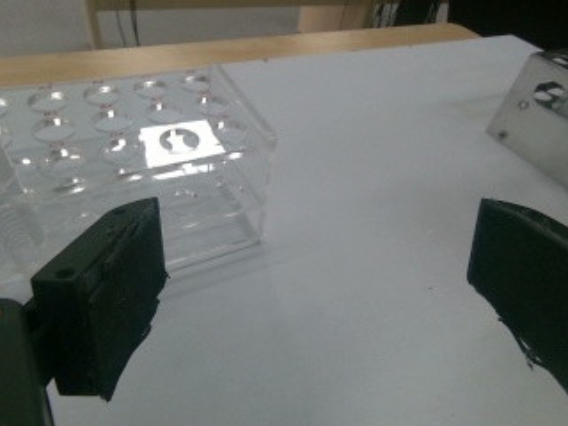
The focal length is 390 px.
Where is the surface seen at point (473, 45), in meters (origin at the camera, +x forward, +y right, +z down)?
(0.511, 0.249, -0.222)

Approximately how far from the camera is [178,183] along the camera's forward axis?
0.17 metres

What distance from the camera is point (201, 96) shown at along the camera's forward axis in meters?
0.20

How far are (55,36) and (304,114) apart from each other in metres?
2.02

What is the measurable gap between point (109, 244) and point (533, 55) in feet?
1.15

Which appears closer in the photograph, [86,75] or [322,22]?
[86,75]

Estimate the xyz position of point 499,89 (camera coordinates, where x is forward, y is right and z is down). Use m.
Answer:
(0.424, 0.236, -0.135)

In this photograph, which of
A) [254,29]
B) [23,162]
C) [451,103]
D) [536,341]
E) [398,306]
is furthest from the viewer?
[254,29]

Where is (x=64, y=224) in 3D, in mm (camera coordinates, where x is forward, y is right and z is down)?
(161, -93, 5)

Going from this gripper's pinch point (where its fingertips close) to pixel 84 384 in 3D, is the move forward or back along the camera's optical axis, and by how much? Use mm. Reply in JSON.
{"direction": "back", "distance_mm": 45}

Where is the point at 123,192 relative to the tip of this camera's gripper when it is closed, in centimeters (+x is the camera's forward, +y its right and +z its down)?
(4.9, -7.5, -1.1)

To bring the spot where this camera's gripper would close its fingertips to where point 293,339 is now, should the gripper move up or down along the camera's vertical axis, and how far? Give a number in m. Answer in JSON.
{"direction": "down", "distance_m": 0.060}

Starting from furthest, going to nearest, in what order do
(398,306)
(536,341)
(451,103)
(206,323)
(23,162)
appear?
1. (451,103)
2. (398,306)
3. (206,323)
4. (23,162)
5. (536,341)

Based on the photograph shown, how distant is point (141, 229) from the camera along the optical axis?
8.1cm

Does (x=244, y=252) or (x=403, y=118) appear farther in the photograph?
(x=403, y=118)

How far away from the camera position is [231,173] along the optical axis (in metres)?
0.18

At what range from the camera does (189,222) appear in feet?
0.65

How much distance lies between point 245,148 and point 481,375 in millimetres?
158

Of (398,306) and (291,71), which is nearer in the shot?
(398,306)

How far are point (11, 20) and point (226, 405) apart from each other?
244.1 centimetres

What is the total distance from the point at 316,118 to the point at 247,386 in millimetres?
232

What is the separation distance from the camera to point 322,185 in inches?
10.69

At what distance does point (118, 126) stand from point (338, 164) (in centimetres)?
16.6

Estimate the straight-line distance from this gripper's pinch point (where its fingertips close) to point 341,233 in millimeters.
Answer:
133

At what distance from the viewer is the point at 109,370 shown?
0.226 ft

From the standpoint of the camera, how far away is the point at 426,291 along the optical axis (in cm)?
21.9

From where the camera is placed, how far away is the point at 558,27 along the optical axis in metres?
1.03
